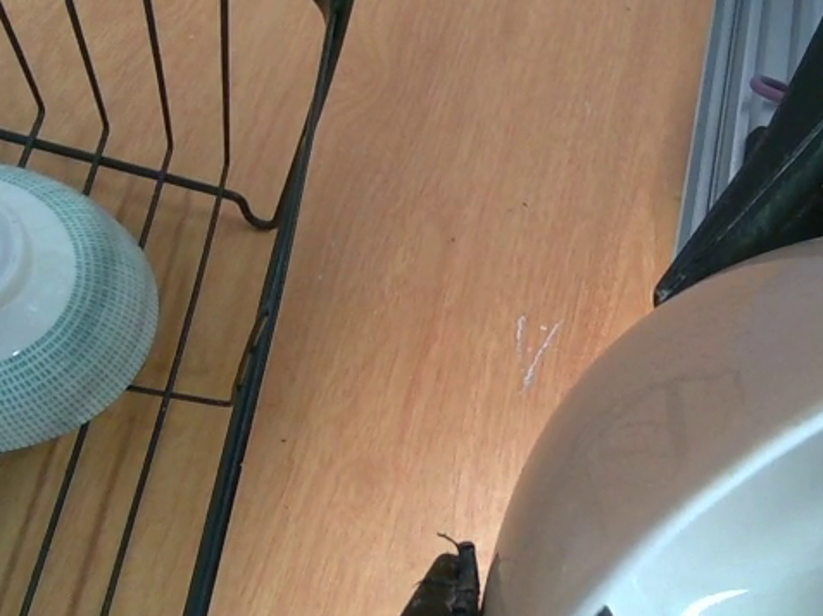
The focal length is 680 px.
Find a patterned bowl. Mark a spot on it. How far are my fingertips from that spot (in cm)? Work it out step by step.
Where the fingertips would meet: pixel (506, 591), depth: about 9.5 cm
Patterned bowl: pixel (56, 295), depth: about 23.1 cm
Ahead = object depth - fingertip depth = 23.1 - 9.5 = 13.6 cm
Right of the fingertips: about -15.4 cm
Down from the fingertips: about -5.3 cm
Total distance = sqrt(ahead^2 + right^2 + down^2) = sqrt(13.6^2 + (-15.4)^2 + (-5.3)^2) = 21.2 cm
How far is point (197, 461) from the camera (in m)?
0.29
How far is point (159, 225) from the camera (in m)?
0.32
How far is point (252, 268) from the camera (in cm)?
32.7
